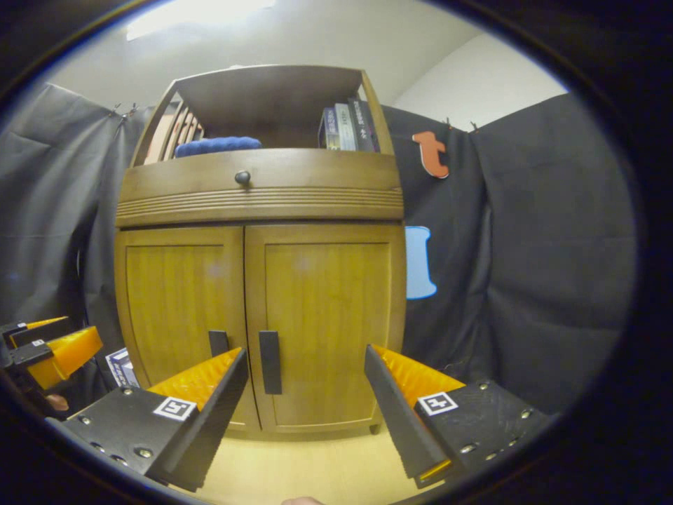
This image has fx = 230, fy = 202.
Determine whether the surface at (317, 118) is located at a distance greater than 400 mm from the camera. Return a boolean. true
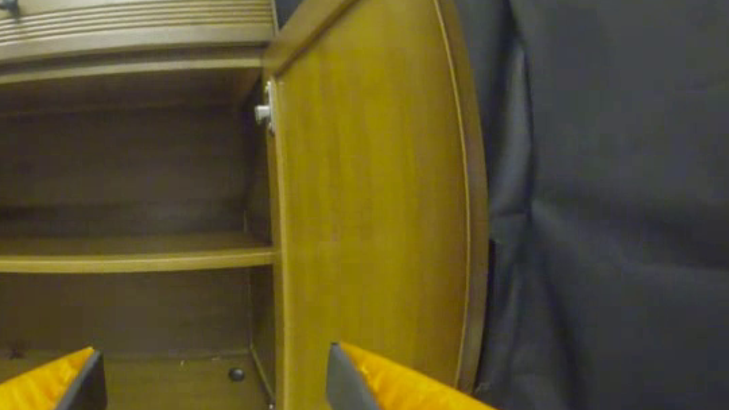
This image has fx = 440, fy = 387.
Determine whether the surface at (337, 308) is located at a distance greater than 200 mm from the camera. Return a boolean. true
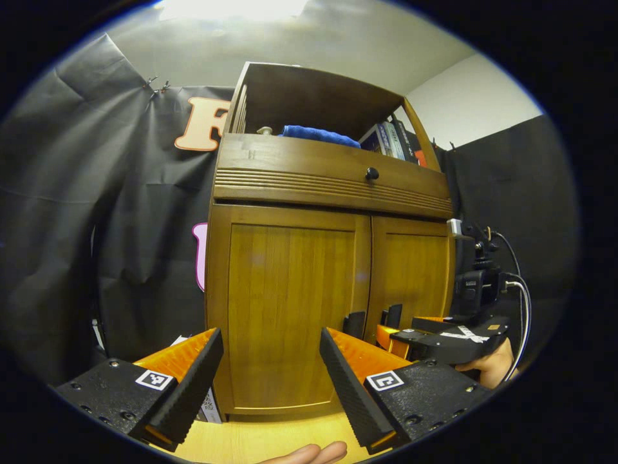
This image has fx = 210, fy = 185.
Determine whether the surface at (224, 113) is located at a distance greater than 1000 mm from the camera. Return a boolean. false
